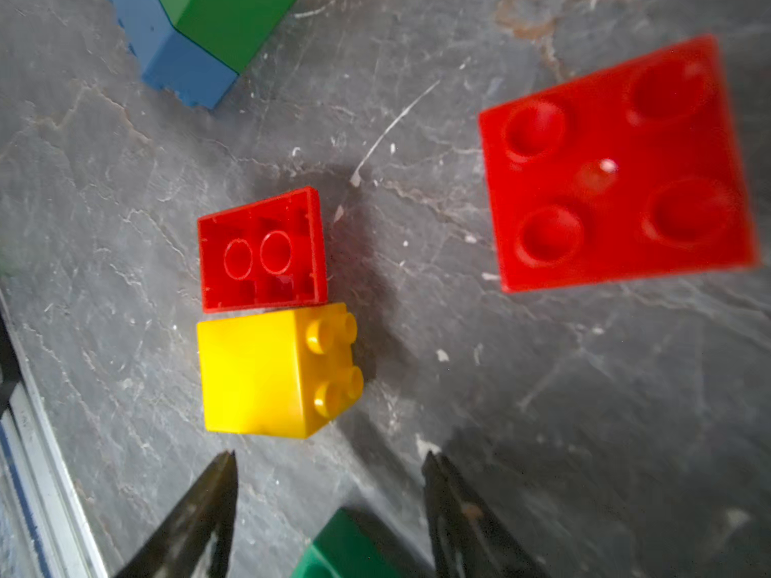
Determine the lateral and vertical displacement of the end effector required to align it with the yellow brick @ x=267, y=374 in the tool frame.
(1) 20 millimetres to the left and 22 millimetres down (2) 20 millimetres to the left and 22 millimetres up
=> (2) 20 millimetres to the left and 22 millimetres up
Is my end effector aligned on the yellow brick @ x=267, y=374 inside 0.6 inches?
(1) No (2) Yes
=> (1) No
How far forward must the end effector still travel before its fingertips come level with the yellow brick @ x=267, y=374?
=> 10 millimetres
